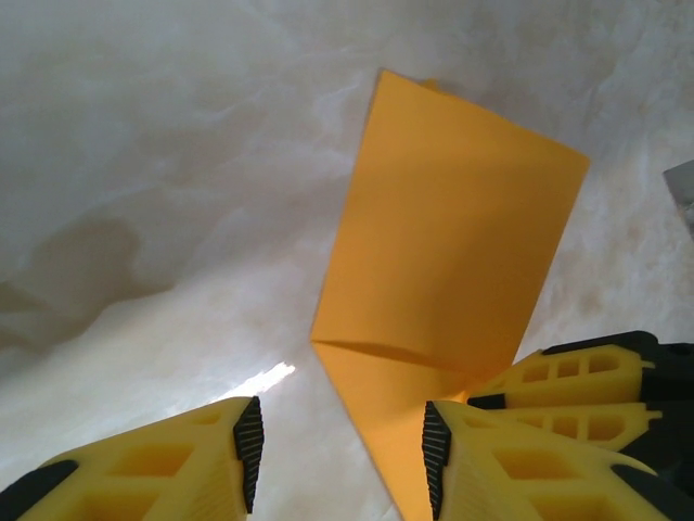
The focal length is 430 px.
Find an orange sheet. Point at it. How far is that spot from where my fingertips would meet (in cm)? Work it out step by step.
Where the fingertips would meet: at (343, 420), depth ~ 9.4 cm
Orange sheet: at (461, 195), depth ~ 18.0 cm
Ahead = object depth - fingertip depth = 18.0 - 9.4 = 8.6 cm
Right of the fingertips ~ 5.1 cm
Down from the fingertips ~ -6.3 cm
Distance = sqrt(ahead**2 + right**2 + down**2) = sqrt(8.6**2 + 5.1**2 + (-6.3)**2) = 11.8 cm
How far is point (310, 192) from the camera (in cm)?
14.8
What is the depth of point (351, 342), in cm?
16.5
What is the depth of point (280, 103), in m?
0.138
